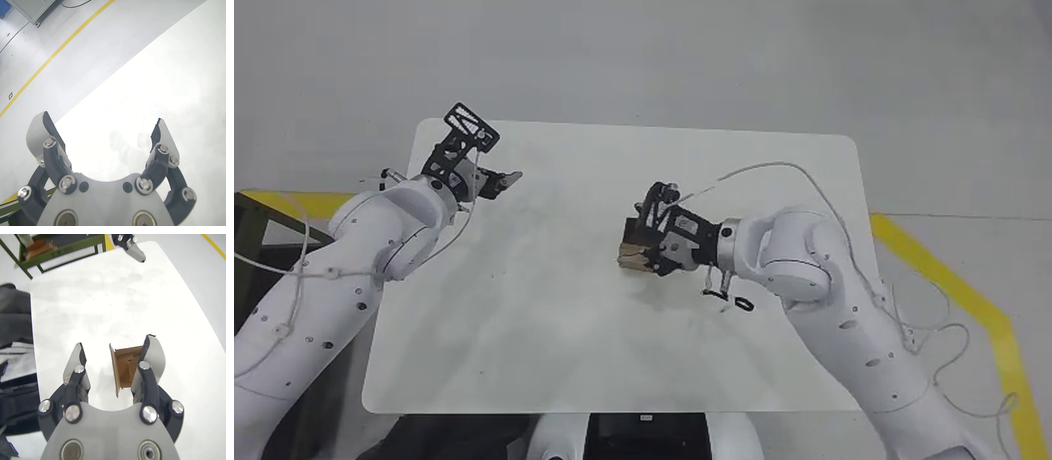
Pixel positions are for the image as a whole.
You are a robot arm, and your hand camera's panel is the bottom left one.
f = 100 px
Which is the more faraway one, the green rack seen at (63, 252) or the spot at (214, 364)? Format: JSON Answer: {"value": "green rack seen at (63, 252)"}
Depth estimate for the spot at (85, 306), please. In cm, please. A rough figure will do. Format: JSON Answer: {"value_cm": 37}
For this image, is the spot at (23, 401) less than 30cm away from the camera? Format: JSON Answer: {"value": false}
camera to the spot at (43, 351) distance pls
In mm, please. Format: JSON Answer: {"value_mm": 351}
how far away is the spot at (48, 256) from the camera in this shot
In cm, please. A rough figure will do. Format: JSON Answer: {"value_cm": 61}
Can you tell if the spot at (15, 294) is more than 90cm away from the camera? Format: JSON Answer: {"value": false}
